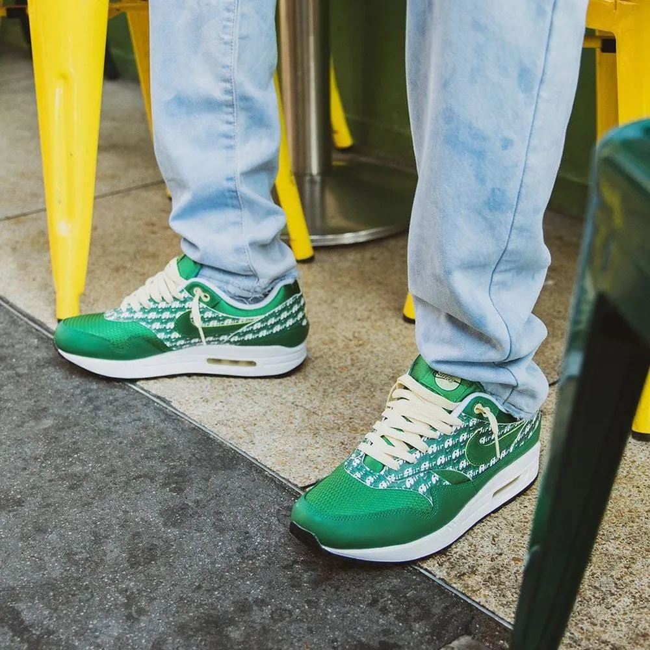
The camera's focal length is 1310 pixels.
Of the two objects, the green mesh toe box near (361, 514) and the green sneaker near (188, 331), the larger is the green sneaker.
The green sneaker near (188, 331) measures 0.13 m across.
Along the camera's viewing axis, the green mesh toe box near (361, 514) is 1.18 m out.
Judging from the image, the white midsole near (201, 362) is about 0.27 m long.
The scene depth at the yellow stool leg near (290, 195) is 1.80 m.
The camera sees the green sneaker near (188, 331) at a depth of 1.49 m.
The estimated depth of the shoe tongue near (435, 386) from the camera is 1.23 m.
